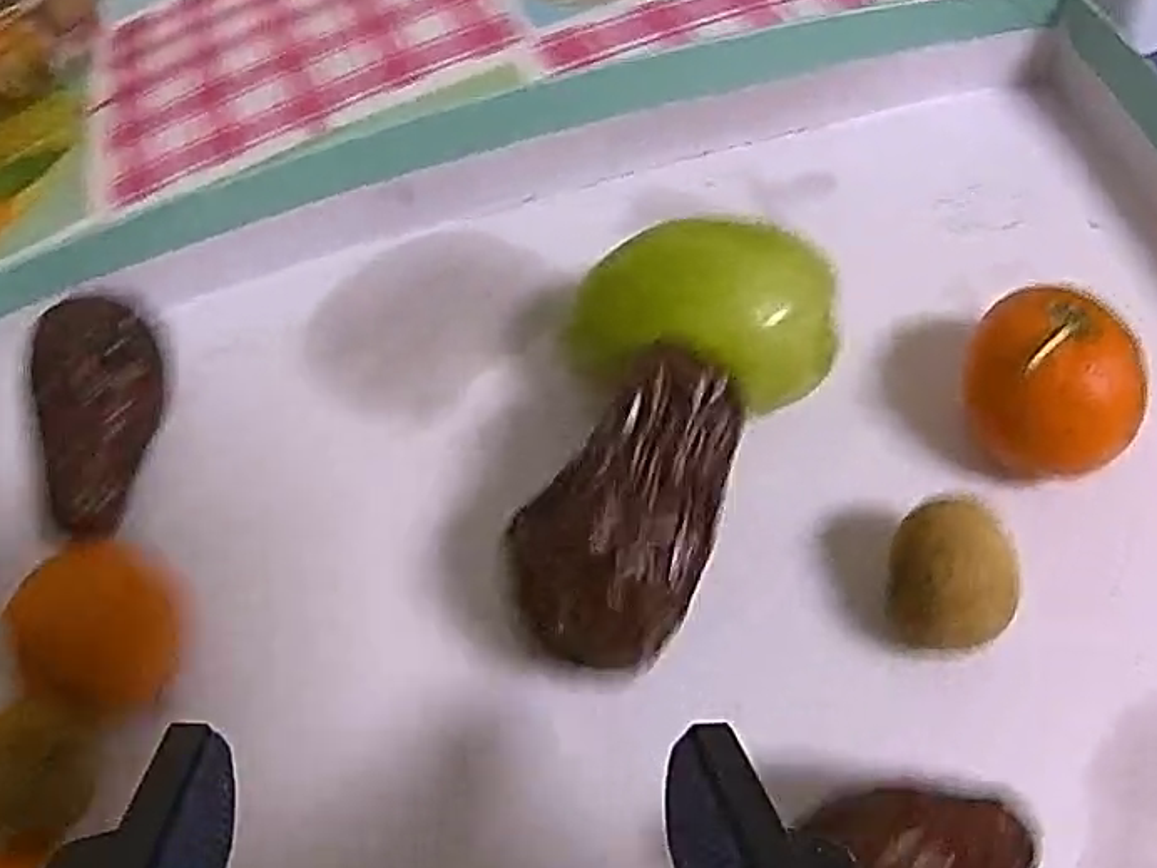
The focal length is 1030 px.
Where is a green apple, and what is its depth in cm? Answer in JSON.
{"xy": [706, 303], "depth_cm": 16.9}
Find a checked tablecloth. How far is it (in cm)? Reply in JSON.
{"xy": [263, 57], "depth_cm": 28.5}
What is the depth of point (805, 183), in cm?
21.6
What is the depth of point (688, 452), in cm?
15.3
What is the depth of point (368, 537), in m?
0.20
